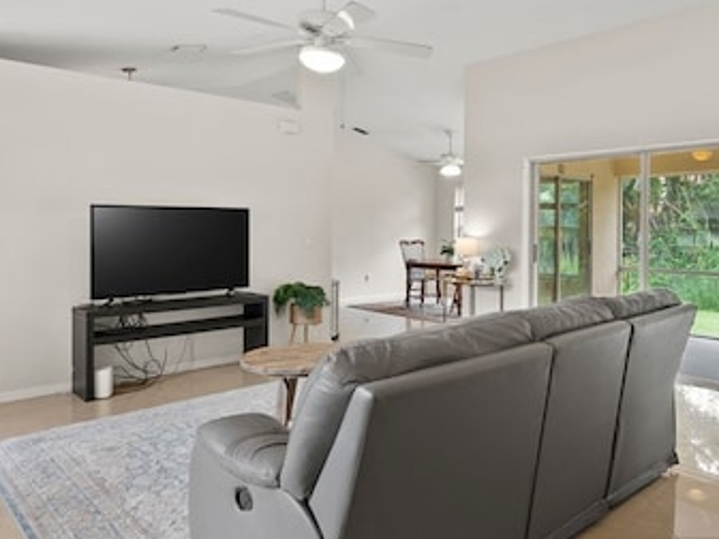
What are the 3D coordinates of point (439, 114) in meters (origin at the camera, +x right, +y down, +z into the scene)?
(1.19, -2.25, 8.80)

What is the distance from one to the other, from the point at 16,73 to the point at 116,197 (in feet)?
3.74

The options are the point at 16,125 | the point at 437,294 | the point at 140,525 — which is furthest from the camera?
the point at 437,294

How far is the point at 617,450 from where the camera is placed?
2.70 metres

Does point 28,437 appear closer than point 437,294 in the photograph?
Yes

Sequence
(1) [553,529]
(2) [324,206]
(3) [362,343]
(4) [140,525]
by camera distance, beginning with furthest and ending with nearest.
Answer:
(2) [324,206]
(4) [140,525]
(1) [553,529]
(3) [362,343]

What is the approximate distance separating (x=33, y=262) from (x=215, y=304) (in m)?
1.38

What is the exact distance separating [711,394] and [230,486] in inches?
161

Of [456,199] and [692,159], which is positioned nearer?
[692,159]

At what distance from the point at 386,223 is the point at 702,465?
27.7ft

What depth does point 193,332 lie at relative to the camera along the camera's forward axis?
561 cm

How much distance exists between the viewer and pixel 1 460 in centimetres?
385

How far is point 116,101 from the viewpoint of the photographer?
18.1 ft

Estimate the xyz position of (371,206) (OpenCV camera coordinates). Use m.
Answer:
(0.27, -1.14, 11.10)

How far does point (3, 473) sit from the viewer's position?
12.0 feet

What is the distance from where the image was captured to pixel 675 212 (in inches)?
203

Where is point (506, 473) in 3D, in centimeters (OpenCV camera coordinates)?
(50, 69, 206)

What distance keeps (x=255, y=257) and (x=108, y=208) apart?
4.91 ft

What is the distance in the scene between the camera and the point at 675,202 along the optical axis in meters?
5.14

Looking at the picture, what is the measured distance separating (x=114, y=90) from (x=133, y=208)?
1.00m

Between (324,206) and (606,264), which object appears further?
(324,206)

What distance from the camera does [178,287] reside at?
5741mm

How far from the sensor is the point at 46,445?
4062 millimetres
